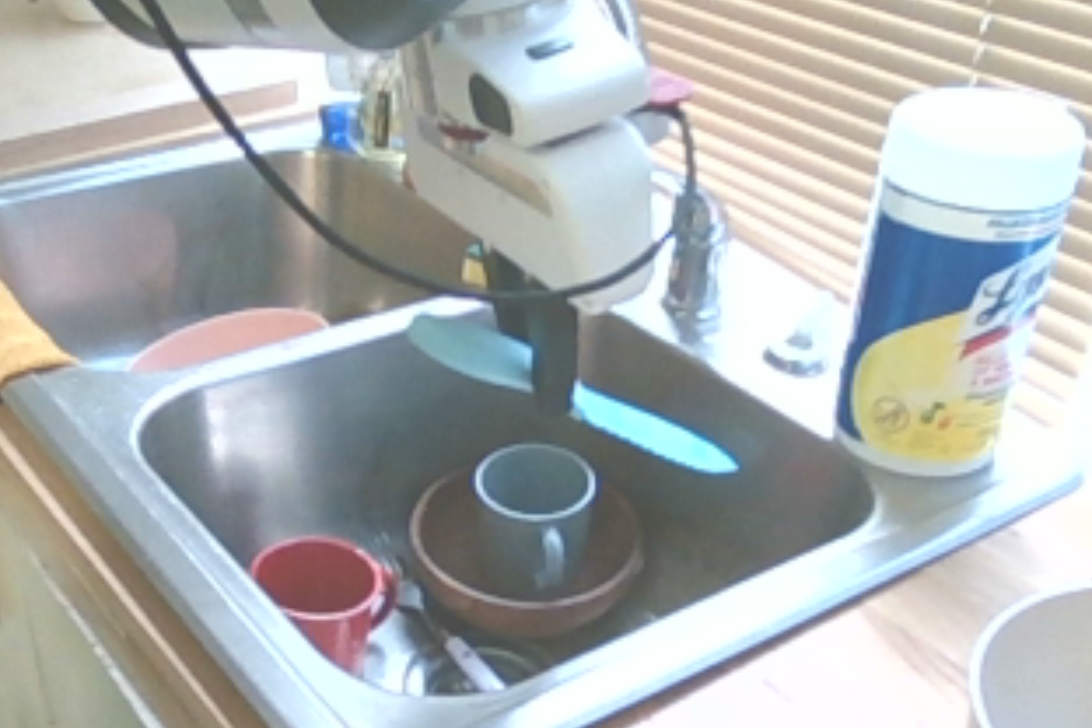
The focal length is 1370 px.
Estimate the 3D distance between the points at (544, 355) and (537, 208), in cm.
10.4
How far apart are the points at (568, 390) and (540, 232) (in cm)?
12.4
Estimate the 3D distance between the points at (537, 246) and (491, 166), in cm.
5.0
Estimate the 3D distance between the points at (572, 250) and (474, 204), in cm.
10.9
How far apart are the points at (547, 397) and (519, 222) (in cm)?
11.4
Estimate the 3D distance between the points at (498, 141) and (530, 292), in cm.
9.9
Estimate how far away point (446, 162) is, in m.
0.70
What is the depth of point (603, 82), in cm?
57.2
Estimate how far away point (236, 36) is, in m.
0.56
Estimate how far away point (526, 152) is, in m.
0.59
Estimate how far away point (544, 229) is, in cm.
62.3
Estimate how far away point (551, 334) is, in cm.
70.2
